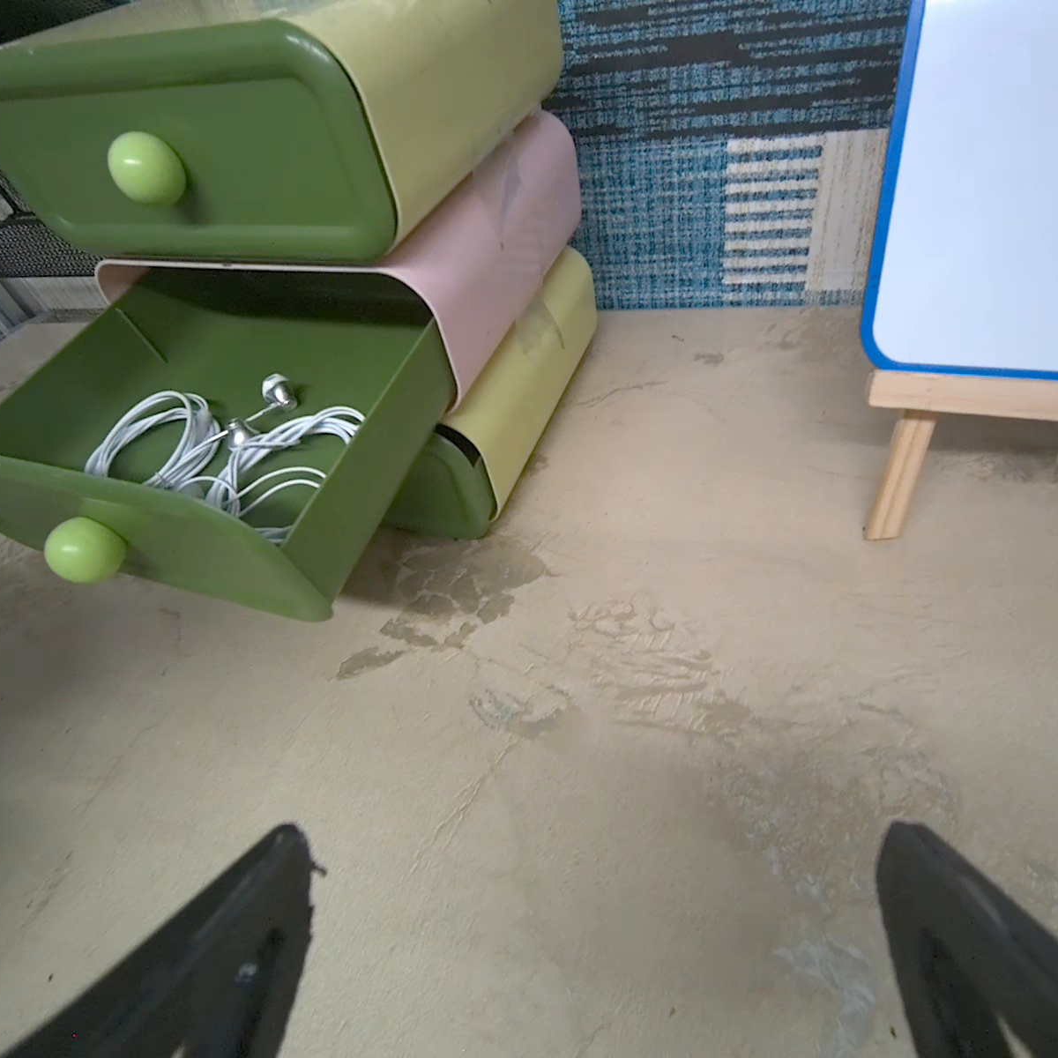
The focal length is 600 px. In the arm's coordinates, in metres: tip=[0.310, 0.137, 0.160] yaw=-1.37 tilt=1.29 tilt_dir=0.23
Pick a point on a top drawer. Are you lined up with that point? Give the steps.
Top drawer: pixel (211, 130)
Spot straight below the gripper: (652, 1044)
Offset right in the picture ≈ -0.142 m
Offset up in the picture ≈ 0.225 m
Picture right, in the arm's axes = (cos(yaw), sin(yaw)) = (cos(-1.37), sin(-1.37)) = (0.199, -0.980)
Picture up, in the arm's axes = (-sin(yaw), cos(yaw)) = (0.980, 0.199)
Move = offset right × picture right + offset up × picture up = -0.142 × (0.199, -0.980) + 0.225 × (0.980, 0.199) = (0.192, 0.184) m
Target = tip + move = (0.310, 0.137) + (0.192, 0.184) = (0.502, 0.321) m
Length of the move = √(0.192² + 0.184²) = 0.266 m
Lined up (within 0.02 m)? 0.266 ≥ 0.02, so no
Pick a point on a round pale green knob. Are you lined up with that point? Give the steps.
Round pale green knob: pixel (145, 167)
Spot straight below the gripper: (652, 1044)
Offset right in the picture ≈ -0.171 m
Offset up in the picture ≈ 0.221 m
Picture right, in the arm's axes = (cos(yaw), sin(yaw)) = (cos(-1.37), sin(-1.37)) = (0.199, -0.980)
Picture up, in the arm's axes = (-sin(yaw), cos(yaw)) = (0.980, 0.199)
Move = offset right × picture right + offset up × picture up = -0.171 × (0.199, -0.980) + 0.221 × (0.980, 0.199) = (0.183, 0.212) m
Target = tip + move = (0.310, 0.137) + (0.183, 0.212) = (0.493, 0.349) m
Length of the move = √(0.183² + 0.212²) = 0.280 m
Lined up (within 0.02 m)? 0.280 ≥ 0.02, so no
